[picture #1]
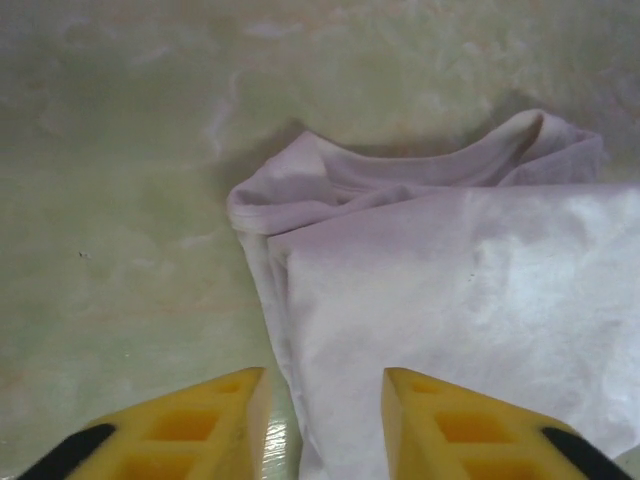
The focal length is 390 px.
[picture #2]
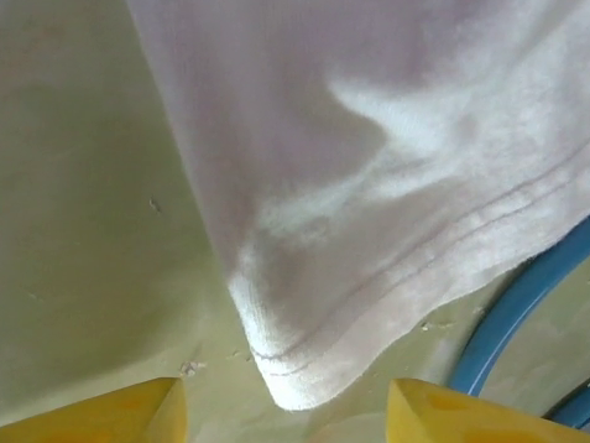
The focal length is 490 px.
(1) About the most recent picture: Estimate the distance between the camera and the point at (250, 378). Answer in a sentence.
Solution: Judging by eye, the point at (250, 378) is 11.6 centimeters from the camera.
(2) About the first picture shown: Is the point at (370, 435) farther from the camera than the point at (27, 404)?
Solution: yes
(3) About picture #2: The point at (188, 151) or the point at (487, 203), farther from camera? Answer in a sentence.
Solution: Of the point at (188, 151) and the point at (487, 203), the one sitting further away is the point at (487, 203).
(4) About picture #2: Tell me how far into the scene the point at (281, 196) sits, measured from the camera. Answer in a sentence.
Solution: Seen from the camera, the point at (281, 196) lies at a depth of 9.6 centimeters.
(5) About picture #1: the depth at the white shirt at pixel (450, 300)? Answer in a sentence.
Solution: Relative to the camera, the white shirt at pixel (450, 300) sits at a depth of 19.6 centimeters.
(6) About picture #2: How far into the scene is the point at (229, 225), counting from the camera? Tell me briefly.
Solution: The point at (229, 225) is at a depth of 9.5 centimeters.
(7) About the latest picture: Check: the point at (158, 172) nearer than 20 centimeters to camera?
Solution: yes
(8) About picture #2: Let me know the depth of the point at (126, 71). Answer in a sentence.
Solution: The z-distance from the camera to the point at (126, 71) is 7.5 centimeters.
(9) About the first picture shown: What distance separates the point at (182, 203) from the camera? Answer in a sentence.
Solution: The distance from the camera to the point at (182, 203) is 17.1 centimeters.
